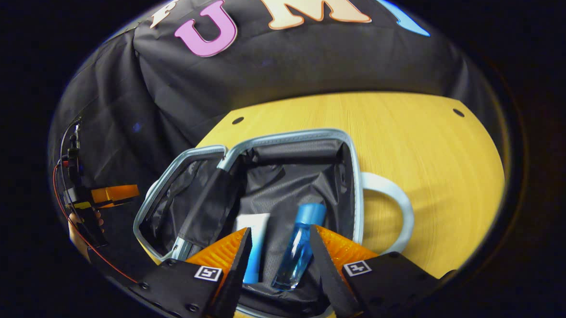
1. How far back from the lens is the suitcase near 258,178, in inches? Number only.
12.3
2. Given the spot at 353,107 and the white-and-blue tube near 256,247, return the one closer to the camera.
white-and-blue tube near 256,247
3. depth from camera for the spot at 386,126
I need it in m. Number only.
0.338
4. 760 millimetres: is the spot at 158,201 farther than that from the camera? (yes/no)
No
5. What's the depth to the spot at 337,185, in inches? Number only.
9.7
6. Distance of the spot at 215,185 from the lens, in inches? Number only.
9.8
